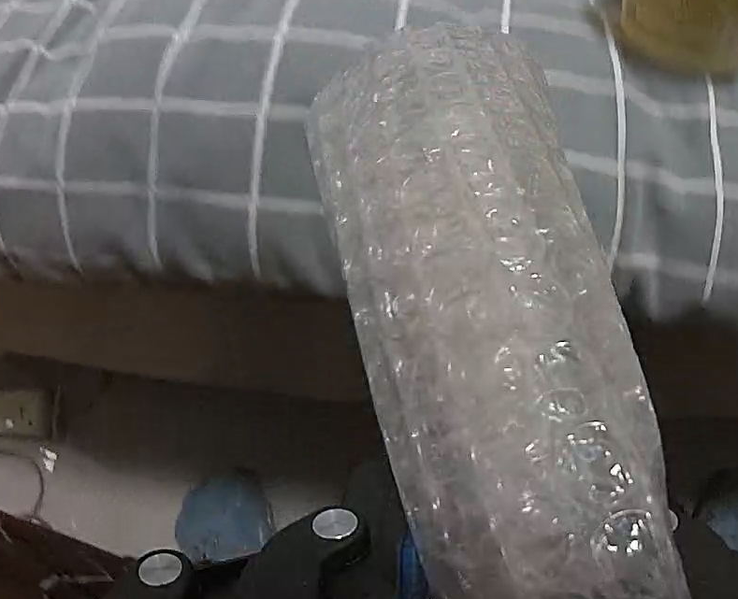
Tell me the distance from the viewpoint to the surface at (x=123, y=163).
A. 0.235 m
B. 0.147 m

A

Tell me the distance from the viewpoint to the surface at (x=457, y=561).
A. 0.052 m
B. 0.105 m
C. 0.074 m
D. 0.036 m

C

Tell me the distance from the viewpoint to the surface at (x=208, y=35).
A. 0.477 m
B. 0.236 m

B

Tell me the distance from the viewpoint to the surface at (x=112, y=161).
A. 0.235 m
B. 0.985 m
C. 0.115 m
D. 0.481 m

A

